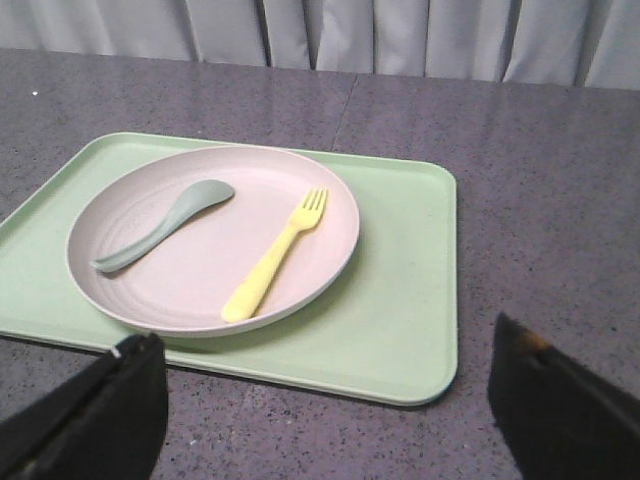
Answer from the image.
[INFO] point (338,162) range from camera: 0.504 metres.
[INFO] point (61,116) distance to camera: 0.587 metres.
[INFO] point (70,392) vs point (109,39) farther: Point (109,39).
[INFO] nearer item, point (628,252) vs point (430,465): Point (430,465).
